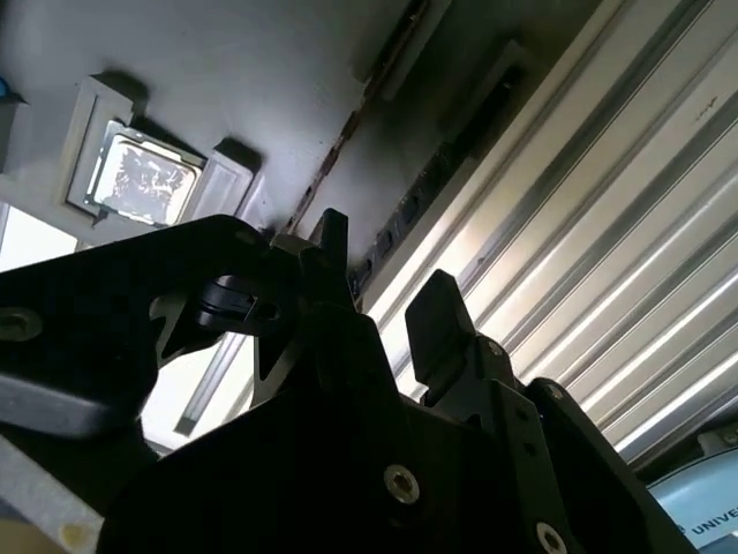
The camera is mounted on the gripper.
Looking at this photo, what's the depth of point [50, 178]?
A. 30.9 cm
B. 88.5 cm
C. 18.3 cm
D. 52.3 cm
C. 18.3 cm
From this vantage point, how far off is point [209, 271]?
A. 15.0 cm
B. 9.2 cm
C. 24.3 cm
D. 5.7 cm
B. 9.2 cm
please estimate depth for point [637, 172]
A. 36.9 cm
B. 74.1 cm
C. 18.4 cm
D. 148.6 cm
C. 18.4 cm
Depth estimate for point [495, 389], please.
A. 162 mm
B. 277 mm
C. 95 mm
C. 95 mm
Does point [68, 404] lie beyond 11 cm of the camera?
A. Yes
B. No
B. No
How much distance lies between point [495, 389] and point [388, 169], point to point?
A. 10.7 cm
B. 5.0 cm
A. 10.7 cm
